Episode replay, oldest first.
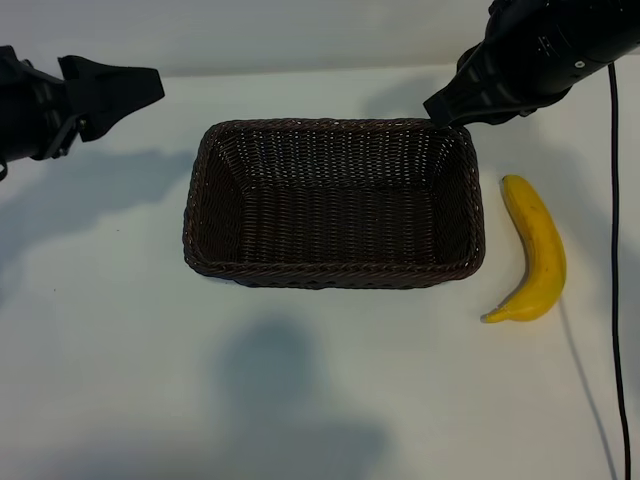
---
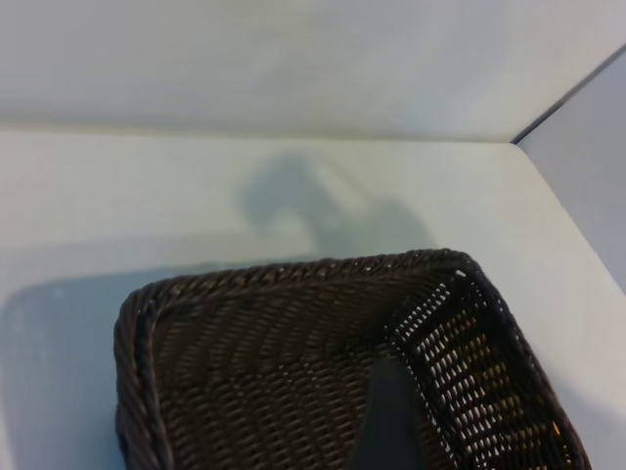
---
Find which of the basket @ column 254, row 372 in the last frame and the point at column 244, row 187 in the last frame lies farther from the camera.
the point at column 244, row 187 in the last frame

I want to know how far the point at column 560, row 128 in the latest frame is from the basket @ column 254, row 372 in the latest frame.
approx. 0.538 m

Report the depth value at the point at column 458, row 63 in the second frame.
approx. 0.485 m

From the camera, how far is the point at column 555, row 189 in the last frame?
approx. 0.682 m

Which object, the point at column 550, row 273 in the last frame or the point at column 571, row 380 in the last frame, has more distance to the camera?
the point at column 550, row 273 in the last frame

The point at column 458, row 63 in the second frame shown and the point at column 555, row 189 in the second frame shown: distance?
approx. 0.290 m

